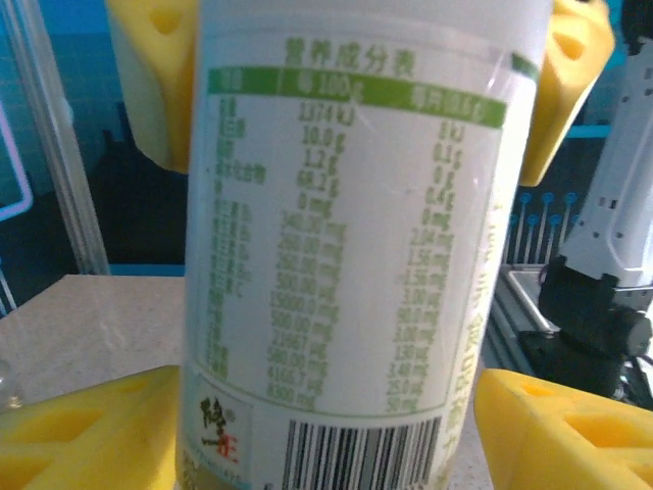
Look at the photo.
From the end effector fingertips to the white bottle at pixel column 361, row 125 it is 2.7 in.
